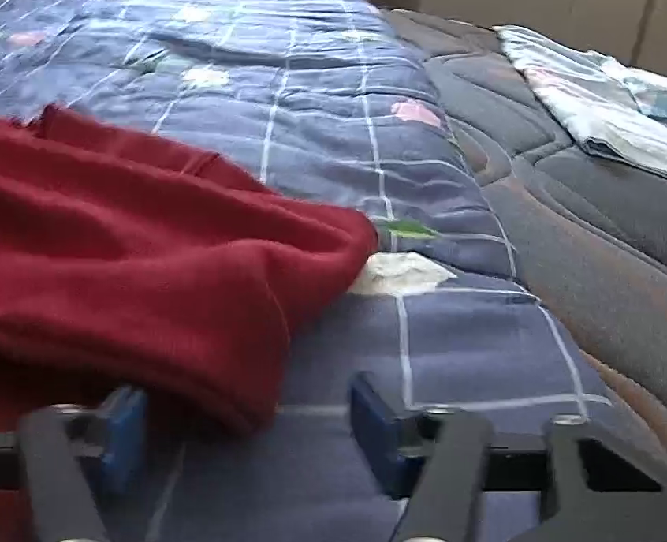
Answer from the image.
**Question:** How long would a straight line from point (306, 413) to point (359, 15) be in cm? Roughly is fine.
**Answer:** ~64 cm.

**Question:** Point (347, 271) nearer to the lens than point (563, 168)? Answer yes or no.
**Answer:** Yes.

**Question:** In this picture, how far from the camera is point (33, 346) in cm? Roughly is fine.
**Answer:** ~16 cm.

